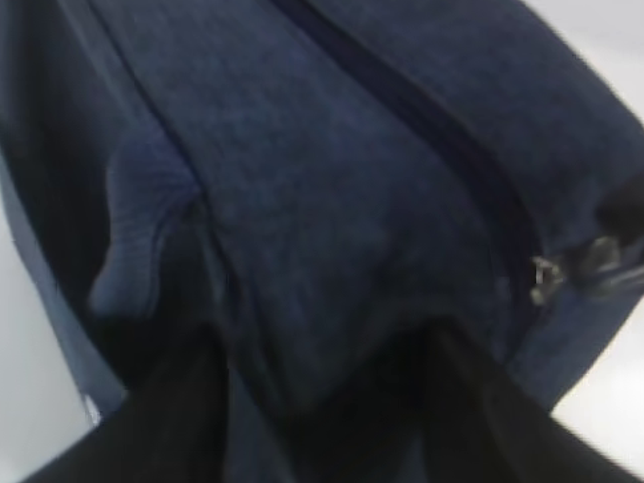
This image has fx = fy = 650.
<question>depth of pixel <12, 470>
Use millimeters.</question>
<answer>273 millimeters</answer>
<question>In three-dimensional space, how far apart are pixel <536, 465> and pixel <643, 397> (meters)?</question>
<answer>0.316 meters</answer>
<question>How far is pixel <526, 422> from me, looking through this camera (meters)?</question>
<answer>0.086 meters</answer>
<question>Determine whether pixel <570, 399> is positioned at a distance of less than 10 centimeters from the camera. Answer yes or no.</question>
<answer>no</answer>
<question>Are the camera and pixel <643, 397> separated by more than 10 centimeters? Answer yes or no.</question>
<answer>yes</answer>
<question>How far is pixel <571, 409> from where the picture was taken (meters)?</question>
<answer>0.341 meters</answer>
